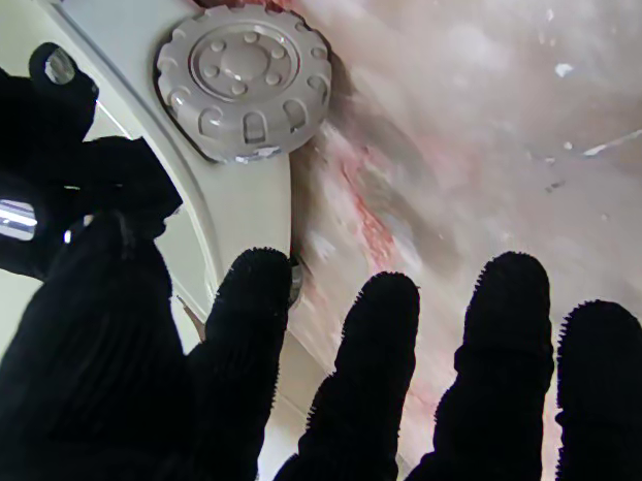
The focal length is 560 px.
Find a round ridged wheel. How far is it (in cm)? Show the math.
Position in the image: (245, 58)
Endpoints: (158, 87), (330, 79)
Size in pixels = sqrt((330 - 158)^2 + (87 - 79)^2) = 172 px
Real size ≈ 5.5 cm
Distance from the camera = focal length * real size / size in pixels = 560 * 5.5 / 172 = 17.9 cm
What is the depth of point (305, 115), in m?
0.178
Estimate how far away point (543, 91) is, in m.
0.137
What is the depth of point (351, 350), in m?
0.135
